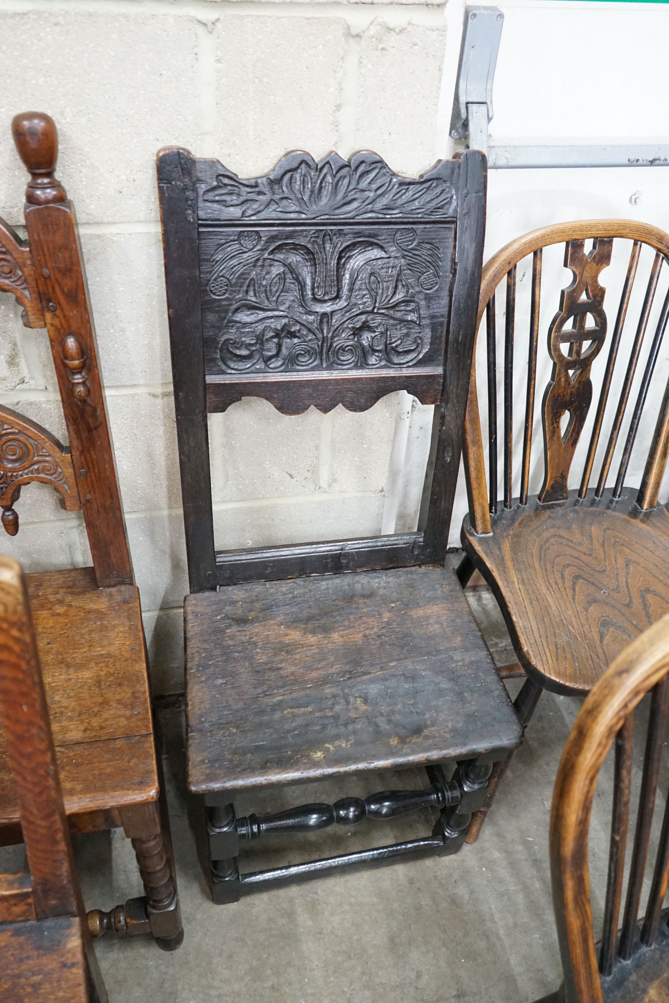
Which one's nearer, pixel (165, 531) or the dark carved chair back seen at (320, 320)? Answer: The dark carved chair back seen at (320, 320) is nearer.
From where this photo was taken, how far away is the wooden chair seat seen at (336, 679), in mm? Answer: I'd say 1413 mm.
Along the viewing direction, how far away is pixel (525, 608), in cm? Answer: That's 149.3 cm.
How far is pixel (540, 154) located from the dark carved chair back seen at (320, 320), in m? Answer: About 0.470 m apart.
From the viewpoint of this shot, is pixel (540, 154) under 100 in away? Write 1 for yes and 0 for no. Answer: 1
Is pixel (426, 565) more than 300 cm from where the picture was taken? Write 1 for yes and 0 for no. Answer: 0
